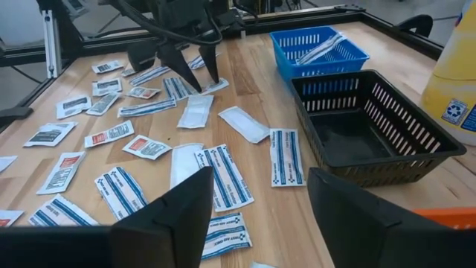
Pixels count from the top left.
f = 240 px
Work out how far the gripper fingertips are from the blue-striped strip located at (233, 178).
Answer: Roughly 14.8 cm
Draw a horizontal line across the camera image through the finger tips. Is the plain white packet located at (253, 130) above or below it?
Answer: Above
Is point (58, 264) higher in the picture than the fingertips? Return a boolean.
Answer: False
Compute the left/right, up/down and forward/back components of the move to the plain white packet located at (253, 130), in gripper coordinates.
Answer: Right: 0.8 cm, then down: 4.8 cm, then forward: 19.9 cm
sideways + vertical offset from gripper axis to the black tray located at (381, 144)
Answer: Right: 15.1 cm, then down: 5.0 cm
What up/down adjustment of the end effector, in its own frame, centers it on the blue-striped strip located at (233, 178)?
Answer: Down: 7.6 cm
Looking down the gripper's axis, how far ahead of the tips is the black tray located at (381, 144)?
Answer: Roughly 15.7 cm
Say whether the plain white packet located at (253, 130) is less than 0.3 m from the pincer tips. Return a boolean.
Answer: True
